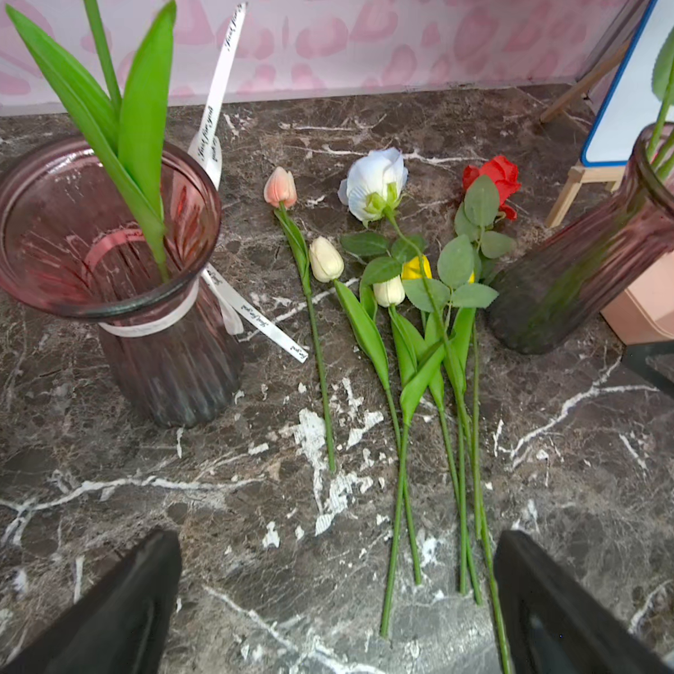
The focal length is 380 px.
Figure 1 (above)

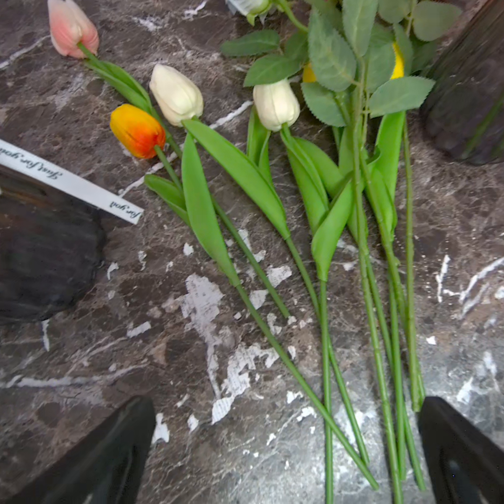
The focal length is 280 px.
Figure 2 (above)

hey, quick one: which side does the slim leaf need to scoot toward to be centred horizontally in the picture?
Left.
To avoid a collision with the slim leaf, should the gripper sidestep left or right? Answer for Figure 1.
Right.
